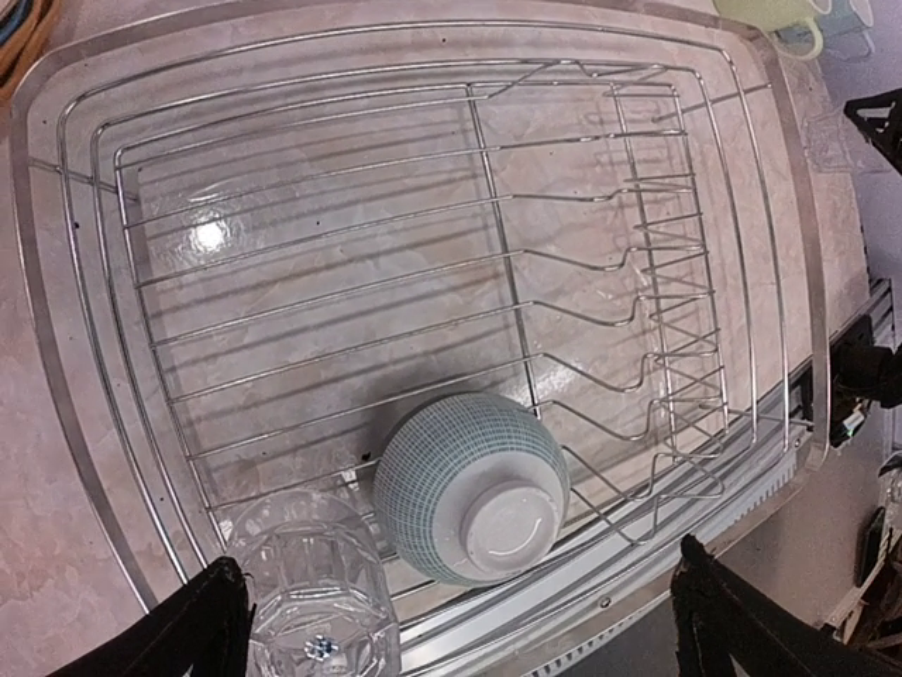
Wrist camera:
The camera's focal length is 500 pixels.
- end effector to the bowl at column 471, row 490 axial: 4.3 inches
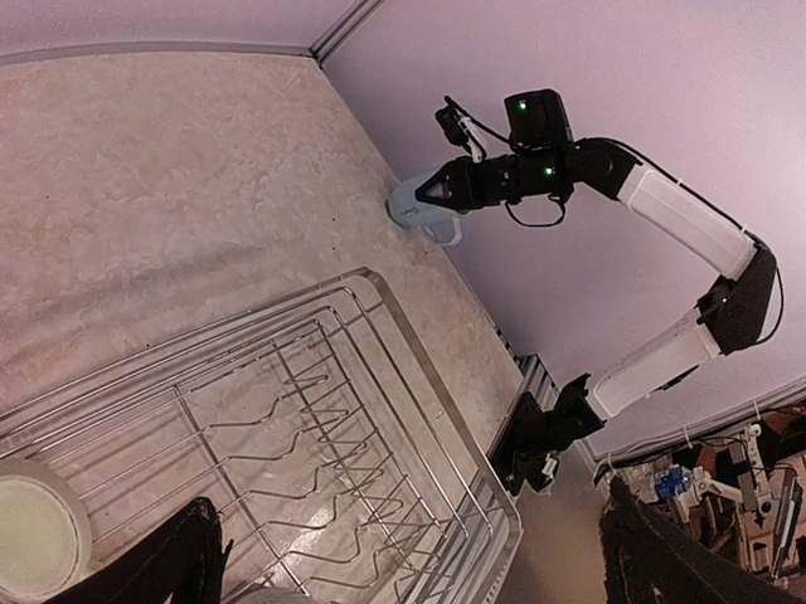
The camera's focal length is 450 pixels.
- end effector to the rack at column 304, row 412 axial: 10.5 inches
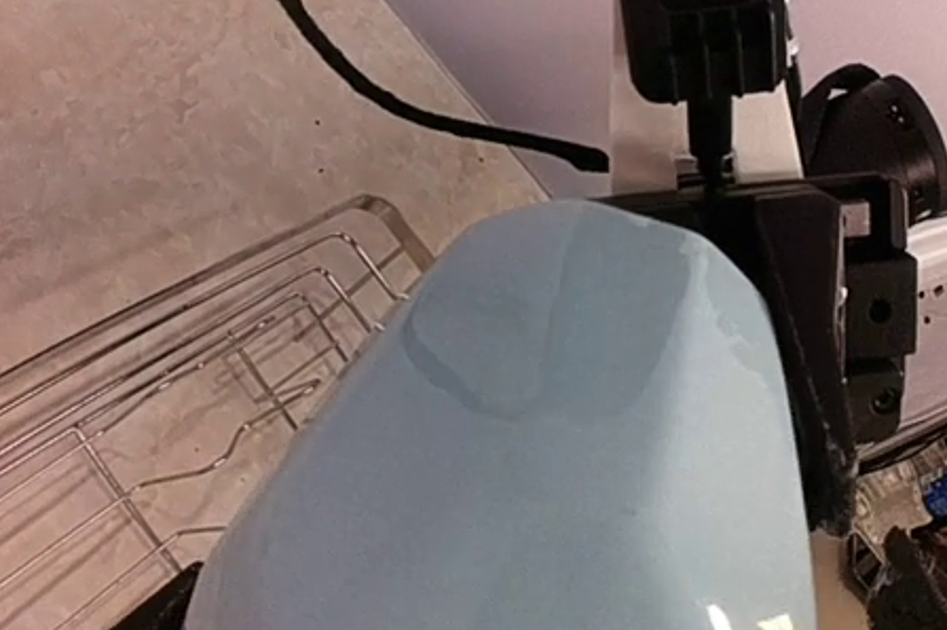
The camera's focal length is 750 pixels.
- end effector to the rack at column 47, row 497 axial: 5.6 inches
